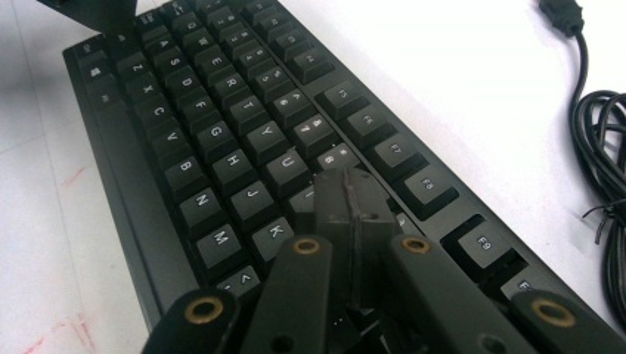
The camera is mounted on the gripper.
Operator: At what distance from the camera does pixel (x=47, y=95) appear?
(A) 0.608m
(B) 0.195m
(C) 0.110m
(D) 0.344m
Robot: (B) 0.195m
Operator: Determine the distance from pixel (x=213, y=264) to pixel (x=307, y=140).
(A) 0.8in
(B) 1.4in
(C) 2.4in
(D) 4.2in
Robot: (C) 2.4in
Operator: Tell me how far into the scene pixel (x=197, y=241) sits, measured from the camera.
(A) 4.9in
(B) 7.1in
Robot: (A) 4.9in
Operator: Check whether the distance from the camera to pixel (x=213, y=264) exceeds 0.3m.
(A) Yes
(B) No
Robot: (B) No
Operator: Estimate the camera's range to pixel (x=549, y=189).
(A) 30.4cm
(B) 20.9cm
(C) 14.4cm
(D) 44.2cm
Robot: (C) 14.4cm
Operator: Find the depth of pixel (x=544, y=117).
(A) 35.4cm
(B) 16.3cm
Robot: (B) 16.3cm
